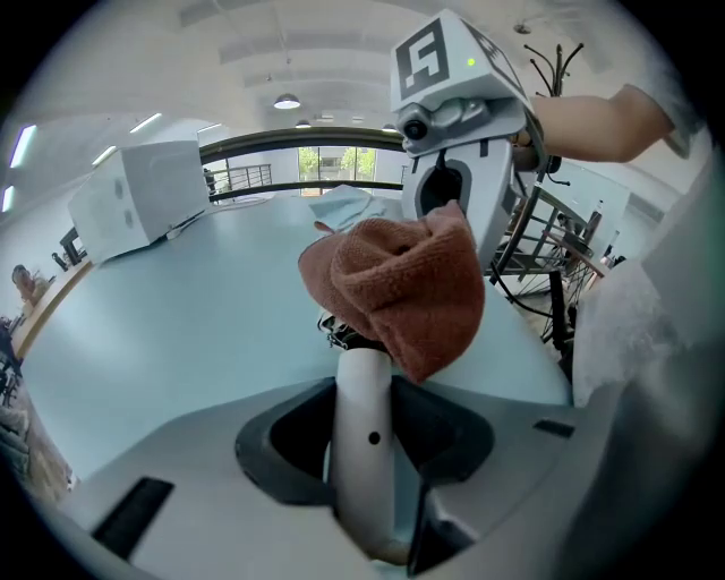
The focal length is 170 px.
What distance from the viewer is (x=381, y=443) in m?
0.068

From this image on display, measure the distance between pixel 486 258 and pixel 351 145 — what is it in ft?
2.534

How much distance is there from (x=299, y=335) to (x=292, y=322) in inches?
0.69

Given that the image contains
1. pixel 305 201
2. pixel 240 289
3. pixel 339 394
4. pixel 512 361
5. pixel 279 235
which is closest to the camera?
pixel 339 394

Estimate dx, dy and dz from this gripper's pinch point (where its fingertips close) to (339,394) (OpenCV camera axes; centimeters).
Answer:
(-2.0, 0.3, -2.5)

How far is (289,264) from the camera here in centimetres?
22.2

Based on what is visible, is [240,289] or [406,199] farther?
[240,289]

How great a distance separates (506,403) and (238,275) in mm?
322

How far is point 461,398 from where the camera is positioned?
0.110 metres

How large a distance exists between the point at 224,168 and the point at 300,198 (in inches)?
223.89

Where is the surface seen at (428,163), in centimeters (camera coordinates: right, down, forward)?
(5.4, -10.5, 11.5)

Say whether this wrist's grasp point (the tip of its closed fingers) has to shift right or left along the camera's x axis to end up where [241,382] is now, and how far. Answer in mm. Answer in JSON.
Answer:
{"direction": "left", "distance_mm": 96}

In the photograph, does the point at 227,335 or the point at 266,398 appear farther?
the point at 227,335

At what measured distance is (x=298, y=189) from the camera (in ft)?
2.212

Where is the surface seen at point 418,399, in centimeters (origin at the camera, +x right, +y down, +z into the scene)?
(2.4, 4.6, 6.4)

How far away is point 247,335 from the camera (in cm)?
13.3

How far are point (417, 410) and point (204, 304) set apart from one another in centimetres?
22.6

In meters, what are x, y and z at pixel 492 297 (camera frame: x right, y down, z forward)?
(0.173, 0.007, 0.196)

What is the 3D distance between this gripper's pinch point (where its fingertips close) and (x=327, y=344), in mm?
45

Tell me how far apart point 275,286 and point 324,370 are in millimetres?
119

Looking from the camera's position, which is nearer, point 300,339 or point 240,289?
point 300,339

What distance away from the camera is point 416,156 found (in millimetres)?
126

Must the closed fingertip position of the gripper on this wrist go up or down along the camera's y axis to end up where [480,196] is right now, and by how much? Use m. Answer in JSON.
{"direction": "up", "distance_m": 0.112}

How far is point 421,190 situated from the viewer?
0.126 m

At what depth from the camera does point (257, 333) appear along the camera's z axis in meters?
0.136

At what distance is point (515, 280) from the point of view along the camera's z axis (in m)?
1.423

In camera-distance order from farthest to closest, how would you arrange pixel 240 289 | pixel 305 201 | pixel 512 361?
pixel 305 201 > pixel 240 289 > pixel 512 361
